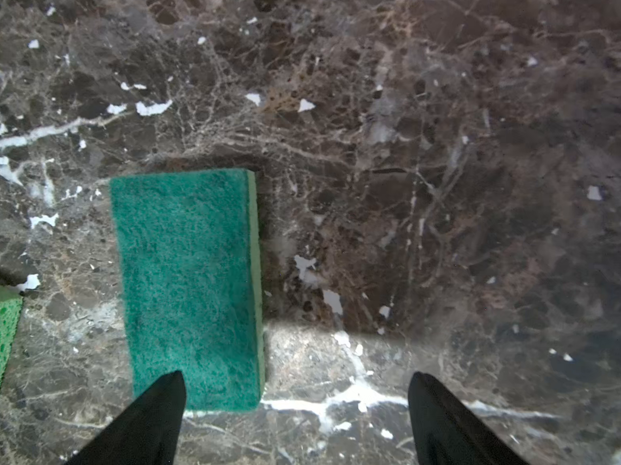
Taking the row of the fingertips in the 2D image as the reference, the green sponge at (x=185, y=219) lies above it.
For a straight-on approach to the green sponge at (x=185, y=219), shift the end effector 5.5 centimetres left and 3.5 centimetres up.
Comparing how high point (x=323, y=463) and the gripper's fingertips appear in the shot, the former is lower.
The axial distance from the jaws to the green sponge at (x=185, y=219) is 5.9 centimetres.
